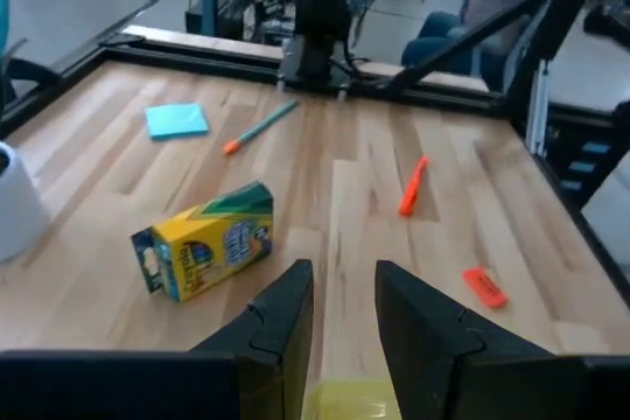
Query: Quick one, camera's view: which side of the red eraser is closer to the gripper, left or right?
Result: Left
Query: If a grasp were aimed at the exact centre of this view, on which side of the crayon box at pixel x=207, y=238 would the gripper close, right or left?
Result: Right
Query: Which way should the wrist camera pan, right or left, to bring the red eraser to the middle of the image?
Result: Right
